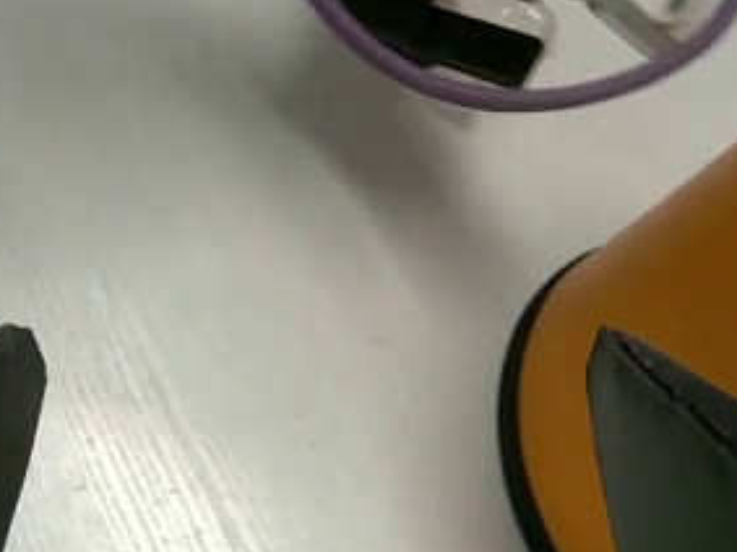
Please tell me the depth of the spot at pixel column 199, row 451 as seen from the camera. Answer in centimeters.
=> That's 40.9 cm.
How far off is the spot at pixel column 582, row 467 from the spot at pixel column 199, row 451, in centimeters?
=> Estimated: 15.2 cm.
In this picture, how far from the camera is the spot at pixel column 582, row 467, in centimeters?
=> Somewhere near 40.6 cm.
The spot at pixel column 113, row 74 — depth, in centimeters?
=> About 46.6 cm.
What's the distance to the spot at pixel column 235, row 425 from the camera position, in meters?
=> 0.419 m from the camera.
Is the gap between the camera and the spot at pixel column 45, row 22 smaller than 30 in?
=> yes
